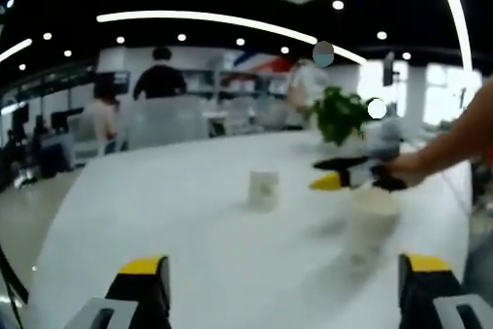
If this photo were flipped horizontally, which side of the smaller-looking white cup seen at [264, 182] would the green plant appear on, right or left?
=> left
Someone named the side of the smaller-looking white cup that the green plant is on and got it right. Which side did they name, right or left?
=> right
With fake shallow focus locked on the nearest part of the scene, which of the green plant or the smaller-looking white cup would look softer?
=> the green plant
